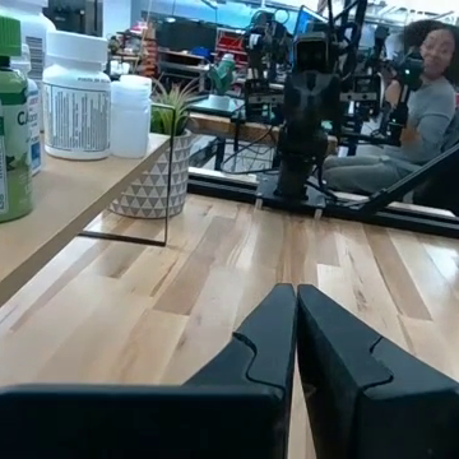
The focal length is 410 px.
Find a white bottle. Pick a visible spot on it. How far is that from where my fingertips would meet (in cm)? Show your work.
Where the fingertips would meet: pixel (302, 305), depth ≈ 11.0 cm
White bottle: pixel (75, 94), depth ≈ 31.2 cm
Ahead = object depth - fingertip depth = 31.2 - 11.0 = 20.2 cm
Right of the fingertips ≈ -15.4 cm
Down from the fingertips ≈ -12.4 cm
Total distance = sqrt(ahead^2 + right^2 + down^2) = sqrt(20.2^2 + (-15.4)^2 + (-12.4)^2) = 28.3 cm
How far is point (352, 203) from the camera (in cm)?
77.5
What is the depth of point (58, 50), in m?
0.30
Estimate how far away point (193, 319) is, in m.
0.41
